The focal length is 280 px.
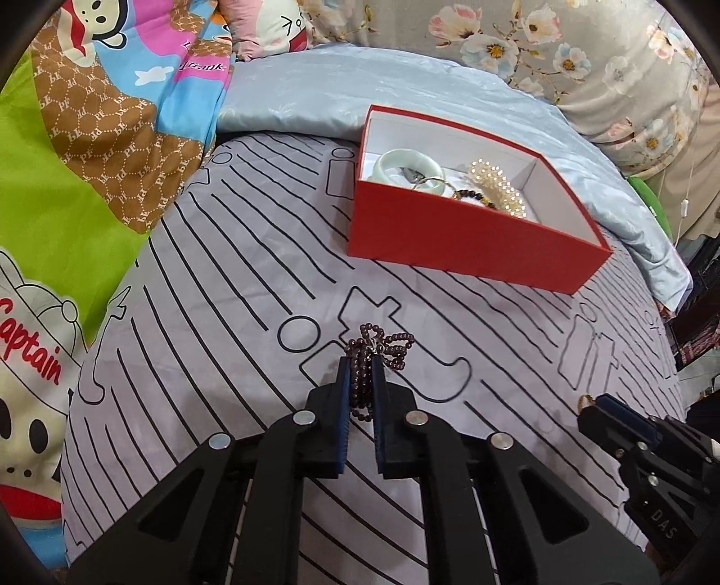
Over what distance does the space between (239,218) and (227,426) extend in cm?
16.1

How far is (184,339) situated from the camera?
145 mm

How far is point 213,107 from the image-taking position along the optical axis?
0.272m

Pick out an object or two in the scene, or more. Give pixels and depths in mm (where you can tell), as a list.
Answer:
- dark bead bracelet [377, 351]
- grey sheet [252, 288]: 175 mm

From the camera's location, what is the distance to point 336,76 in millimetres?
412

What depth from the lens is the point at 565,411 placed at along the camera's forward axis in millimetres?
151

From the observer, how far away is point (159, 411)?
0.385ft

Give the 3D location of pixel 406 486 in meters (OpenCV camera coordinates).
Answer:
(0.025, 0.104, 0.121)

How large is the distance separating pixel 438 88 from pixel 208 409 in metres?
0.695

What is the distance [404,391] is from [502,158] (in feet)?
1.076

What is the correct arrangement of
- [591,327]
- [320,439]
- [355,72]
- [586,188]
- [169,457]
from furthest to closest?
[355,72]
[586,188]
[591,327]
[169,457]
[320,439]

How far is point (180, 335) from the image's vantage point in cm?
14.6

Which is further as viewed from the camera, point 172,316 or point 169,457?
point 172,316

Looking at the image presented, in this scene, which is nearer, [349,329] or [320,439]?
[320,439]

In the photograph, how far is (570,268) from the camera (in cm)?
18.9

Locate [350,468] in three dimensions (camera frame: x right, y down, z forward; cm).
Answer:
(-0.5, 9.2, 12.4)

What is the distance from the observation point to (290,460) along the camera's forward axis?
61mm

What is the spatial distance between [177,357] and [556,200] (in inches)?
15.08
